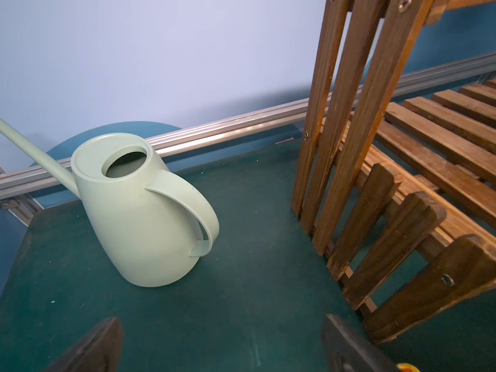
### After spinning the image a full circle, would the handle at (168, 185) lie left or right of centre?
[1] left [2] right
1

### With x growing to the right, is centre_x minus the tall pale-green plastic watering can at (146, 208)'s x greater than zero?
[1] no [2] yes
2

### To push the handle at (168, 185) off the farther of the photo's left and right edges, which side of it do I poke, left or right?
[1] left [2] right
1

